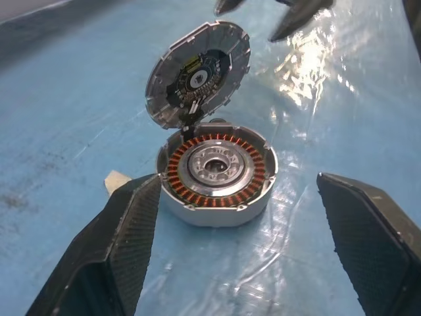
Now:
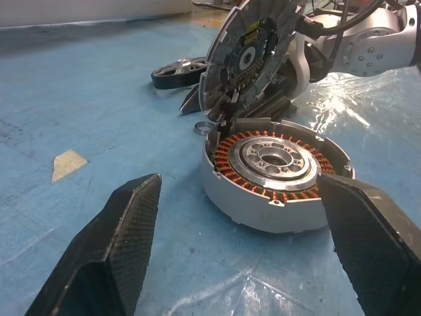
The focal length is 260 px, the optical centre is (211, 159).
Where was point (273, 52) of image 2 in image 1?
moved
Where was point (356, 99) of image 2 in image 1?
[345, 63]
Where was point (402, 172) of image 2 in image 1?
[388, 141]
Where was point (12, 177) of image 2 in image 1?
[80, 206]
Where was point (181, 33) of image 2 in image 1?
out of view
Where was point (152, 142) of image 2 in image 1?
hidden
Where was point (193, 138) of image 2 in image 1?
hidden
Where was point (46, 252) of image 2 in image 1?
hidden
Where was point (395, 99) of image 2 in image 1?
[381, 55]
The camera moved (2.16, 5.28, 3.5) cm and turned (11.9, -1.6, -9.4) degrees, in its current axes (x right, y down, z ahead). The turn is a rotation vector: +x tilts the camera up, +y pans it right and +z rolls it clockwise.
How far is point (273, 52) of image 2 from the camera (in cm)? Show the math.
In image 1: it moved, so can't triangulate
Estimated depth: about 17.7 cm
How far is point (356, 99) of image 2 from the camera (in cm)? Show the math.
In image 1: (345, 63)
Lens distortion: small
With the camera's turn undone = (345, 63) rotated by (-11.9, 1.6, 9.4) degrees = (357, 142)
Parallax in y = 142 - 99 = 43 px
Pixels from centre = 142 - 159 = -17 px
Depth = (focal length * move down - pixels from centre * move ahead) / parallax = (260 * 5.28 - (-17) * 3.5) / 43 = (1372.8 - (-59.5)) / 43 = 1432.3 / 43 = 33.3 cm
